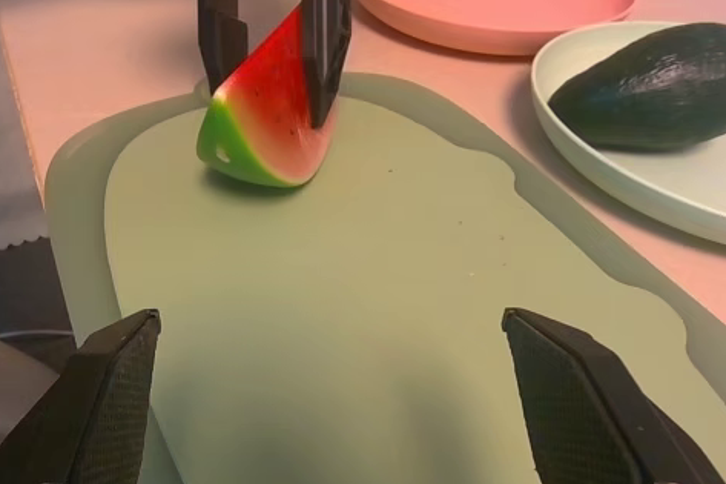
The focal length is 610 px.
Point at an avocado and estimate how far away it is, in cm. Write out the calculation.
Location: (683, 83)
Opposite edges: (640, 38), (684, 148)
Apparent size = sqrt((684 - 640)^2 + (148 - 38)^2) = 118 px
Real size: about 4.9 cm
Depth = focal length * real size / apparent size = 610 * 4.9 / 118 = 25.3 cm
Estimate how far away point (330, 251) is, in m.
0.220
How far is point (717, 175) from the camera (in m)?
0.253
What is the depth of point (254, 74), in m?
0.210
